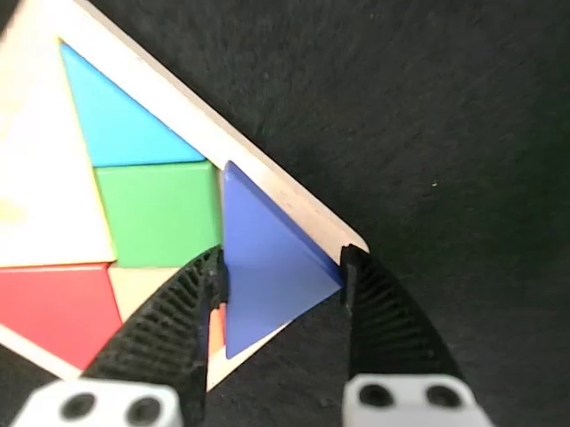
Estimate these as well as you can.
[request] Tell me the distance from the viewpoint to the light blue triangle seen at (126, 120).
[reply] 0.119 m
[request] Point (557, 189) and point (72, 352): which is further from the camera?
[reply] point (72, 352)
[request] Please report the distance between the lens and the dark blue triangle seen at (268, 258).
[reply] 0.117 m
